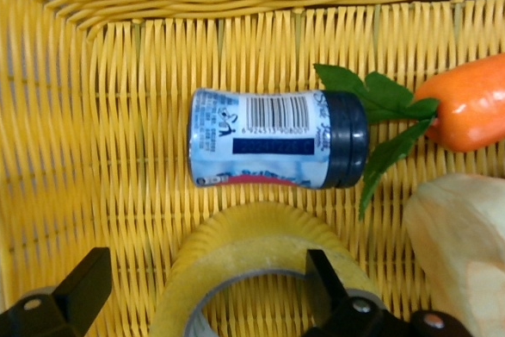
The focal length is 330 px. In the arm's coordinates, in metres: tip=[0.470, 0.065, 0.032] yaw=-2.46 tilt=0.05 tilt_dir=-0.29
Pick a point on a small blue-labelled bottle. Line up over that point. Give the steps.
Small blue-labelled bottle: at (304, 139)
Going straight down, the gripper lands at: (211, 257)
Offset right in the image: about 0.043 m
Offset up in the image: about 0.059 m
Image right, in the arm's axes = (cos(yaw), sin(yaw)) = (cos(-2.46), sin(-2.46)) = (-0.777, -0.630)
Image up, in the arm's axes = (-sin(yaw), cos(yaw)) = (0.630, -0.777)
Move = offset right * image right + offset up * image up = 0.043 * (-0.777, -0.630) + 0.059 * (0.630, -0.777) = (0.004, -0.073) m
Goal = tip + move = (0.470, 0.065) + (0.004, -0.073) = (0.474, -0.008) m
Length of the move = sqrt(0.004^2 + (-0.073)^2) = 0.073 m
Lined up before moving (within 0.02 m)? 0.073 >= 0.02, so no
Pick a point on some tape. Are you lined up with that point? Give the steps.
Tape: at (261, 238)
Going straight down, the gripper lands at: (211, 257)
Offset right in the image: about 0.024 m
Offset up in the image: about 0.011 m
Image right, in the arm's axes = (cos(yaw), sin(yaw)) = (cos(-2.46), sin(-2.46)) = (-0.777, -0.630)
Image up, in the arm's axes = (-sin(yaw), cos(yaw)) = (0.630, -0.777)
Move = offset right * image right + offset up * image up = 0.024 * (-0.777, -0.630) + 0.011 * (0.630, -0.777) = (-0.012, -0.024) m
Goal = tip + move = (0.470, 0.065) + (-0.012, -0.024) = (0.458, 0.041) m
Length of the move = sqrt((-0.012)^2 + (-0.024)^2) = 0.027 m
Lined up (within 0.02 m)? 0.027 >= 0.02, so no
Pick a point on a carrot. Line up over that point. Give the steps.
Carrot: at (469, 123)
Going straight down, the gripper lands at: (211, 257)
Offset right in the image: about 0.118 m
Offset up in the image: about 0.065 m
Image right, in the arm's axes = (cos(yaw), sin(yaw)) = (cos(-2.46), sin(-2.46)) = (-0.777, -0.630)
Image up, in the arm's axes = (-sin(yaw), cos(yaw)) = (0.630, -0.777)
Move = offset right * image right + offset up * image up = 0.118 * (-0.777, -0.630) + 0.065 * (0.630, -0.777) = (-0.051, -0.125) m
Goal = tip + move = (0.470, 0.065) + (-0.051, -0.125) = (0.419, -0.060) m
Length of the move = sqrt((-0.051)^2 + (-0.125)^2) = 0.135 m
Lined up before moving (within 0.02 m)? 0.135 >= 0.02, so no
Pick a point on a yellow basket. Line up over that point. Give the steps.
Yellow basket: at (95, 30)
Going straight down, the gripper lands at: (211, 257)
Offset right in the image: about -0.063 m
Offset up in the image: about 0.116 m
Image right, in the arm's axes = (cos(yaw), sin(yaw)) = (cos(-2.46), sin(-2.46)) = (-0.777, -0.630)
Image up, in the arm's axes = (-sin(yaw), cos(yaw)) = (0.630, -0.777)
Move = offset right * image right + offset up * image up = -0.063 * (-0.777, -0.630) + 0.116 * (0.630, -0.777) = (0.122, -0.050) m
Goal = tip + move = (0.470, 0.065) + (0.122, -0.050) = (0.592, 0.015) m
Length of the move = sqrt(0.122^2 + (-0.050)^2) = 0.132 m
Lined up before moving (within 0.02 m)? 0.132 >= 0.02, so no
